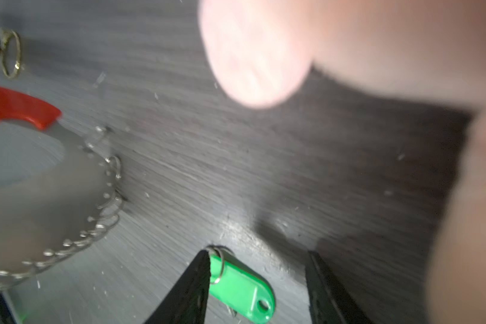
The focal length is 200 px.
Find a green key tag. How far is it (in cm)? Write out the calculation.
Location: (241, 288)
Opposite edges: (222, 302), (250, 268)
Span in pixels = √((250 - 222)² + (302 - 268)²) = 44 px
Actual span ≈ 2.7 cm
Distance from the camera = focal length · actual span / span in pixels = 200 · 2.7 / 44 = 12.3 cm
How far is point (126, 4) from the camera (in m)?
0.16
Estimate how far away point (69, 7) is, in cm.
21.1
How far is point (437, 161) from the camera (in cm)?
7.5
